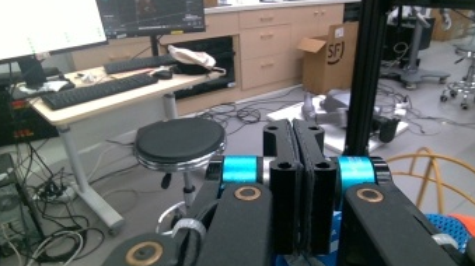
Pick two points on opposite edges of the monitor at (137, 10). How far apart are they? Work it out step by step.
True size ≈ 51.1 cm
Edge pixels: (100, 10), (203, 10)
Apparent size = 203 - 100 = 103 px
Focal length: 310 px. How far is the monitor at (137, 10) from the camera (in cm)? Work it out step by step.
Distance from the camera = focal length × true size / apparent size = 310 × 51.1 / 103 = 153.8 cm
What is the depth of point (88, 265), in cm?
125.5
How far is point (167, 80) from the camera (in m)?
1.407
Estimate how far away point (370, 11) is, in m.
1.112
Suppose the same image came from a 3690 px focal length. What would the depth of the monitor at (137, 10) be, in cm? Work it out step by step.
Distance from the camera = focal length × true size / apparent size = 3690 × 51.1 / 103 = 1830.7 cm
